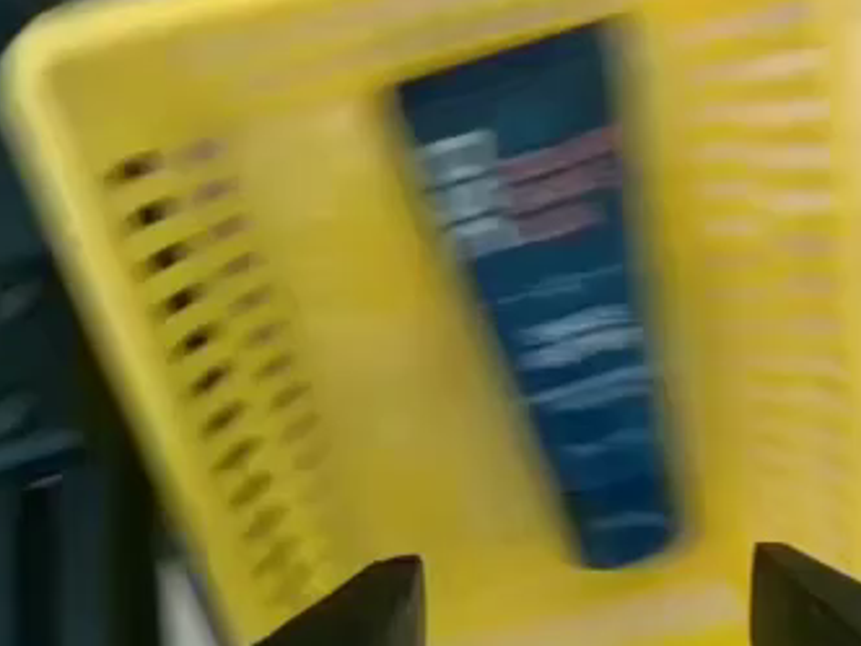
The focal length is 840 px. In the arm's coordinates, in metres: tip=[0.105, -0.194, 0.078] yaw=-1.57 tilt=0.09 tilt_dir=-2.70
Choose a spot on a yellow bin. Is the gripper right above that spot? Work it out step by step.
Yellow bin: pixel (447, 338)
Where the gripper would land: (543, 385)
Gap right in the image ≈ -0.019 m
Gap up in the image ≈ 0.005 m
Image right, in the arm's axes = (cos(yaw), sin(yaw)) = (cos(-1.57), sin(-1.57)) = (0.001, -1.000)
Image up, in the arm's axes = (-sin(yaw), cos(yaw)) = (1.000, 0.001)
Move = gap right · image right + gap up · image up = -0.019 · (0.001, -1.000) + 0.005 · (1.000, 0.001) = (0.005, 0.019) m
New position = tip + move = (0.105, -0.194) + (0.005, 0.019) = (0.110, -0.175) m
Distance to move = √(0.005² + 0.019²) = 0.01965 m
Lined up (within 0.02 m)? 0.01965 < 0.02, so yes
